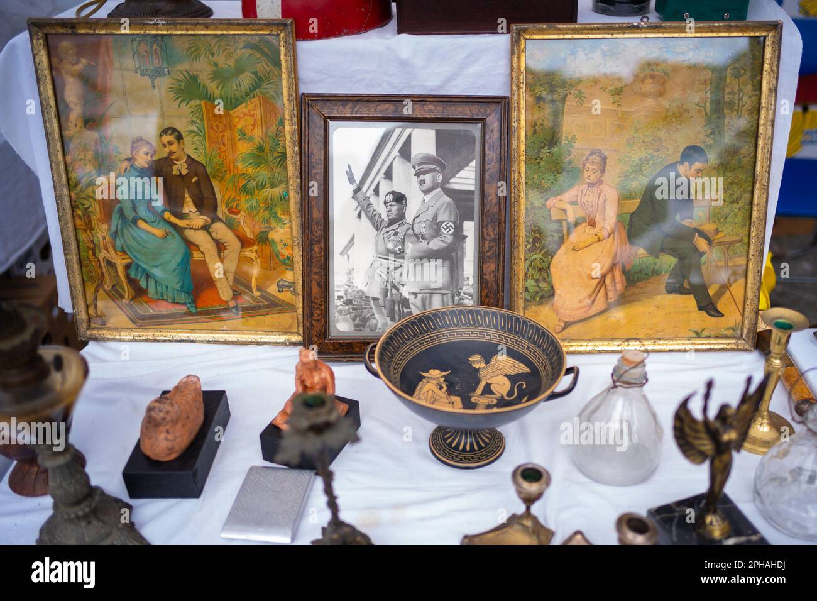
Input: depth of the black and gold kylix bowl
A) 71.8 cm
B) 114.8 cm
Output: B) 114.8 cm
Input: Between the framed black and white photograph and the metal angel figurine at (x=715, y=450), which is nearer the lens?
A) the metal angel figurine
B) the framed black and white photograph
Output: A) the metal angel figurine
Input: Report the depth value at pixel (x=281, y=197).
A) 177.2 cm
B) 122.2 cm
C) 84.3 cm
D) 256.9 cm
Output: B) 122.2 cm
Input: What depth does the camera see the brass candlestick at (x=773, y=369) at?
A) 25.8 cm
B) 222.4 cm
C) 108.4 cm
D) 52.9 cm
Output: C) 108.4 cm
Input: how far away is the brass candlestick at (x=773, y=369) from the framed black and white photograph at (x=399, y=212)
A) 48.1 cm
B) 73.8 cm
Output: A) 48.1 cm
